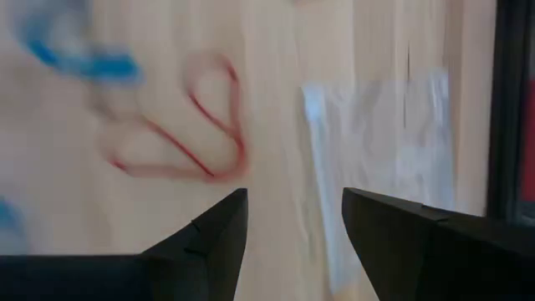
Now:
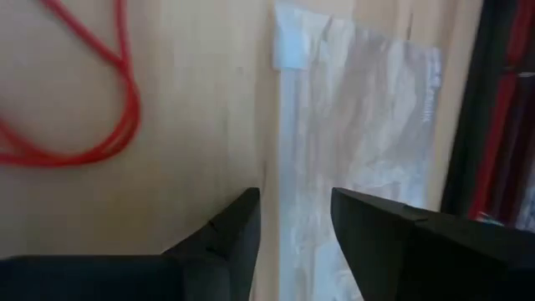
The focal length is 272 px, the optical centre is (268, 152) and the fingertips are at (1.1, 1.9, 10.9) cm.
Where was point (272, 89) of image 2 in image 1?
[307, 129]
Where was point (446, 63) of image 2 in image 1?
[460, 74]
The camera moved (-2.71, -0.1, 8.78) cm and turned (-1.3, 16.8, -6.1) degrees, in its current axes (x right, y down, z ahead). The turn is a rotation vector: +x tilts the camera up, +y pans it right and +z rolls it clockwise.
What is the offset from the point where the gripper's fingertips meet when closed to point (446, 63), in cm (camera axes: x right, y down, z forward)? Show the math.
Match in image 1: (460, 74)
Lens distortion: small
Corrected for the turn = (460, 74) rotated by (1.3, -16.8, 6.1) degrees = (365, 93)
Parallax in x = 365 − 446 = -81 px
Pixels from centre = 365 − 268 = 97 px
Depth = (focal length × move right − pixels from centre × move ahead) ÷ parallax = (272 × (-2.71) − 97 × 8.78) ÷ (-81) = (-737.12 − 851.66) ÷ (-81) = -1588.78 ÷ (-81) = 19.6 cm
Right of the camera ≈ 13.1 cm
Down from the camera ≈ -6.5 cm
Offset = (right, down, depth) − fingertips = (13.1, -6.5, 19.6) − (1.1, 1.9, 10.9) = (12.0, -8.4, 8.7) cm
If I closed now, would that point be between the fingertips? no
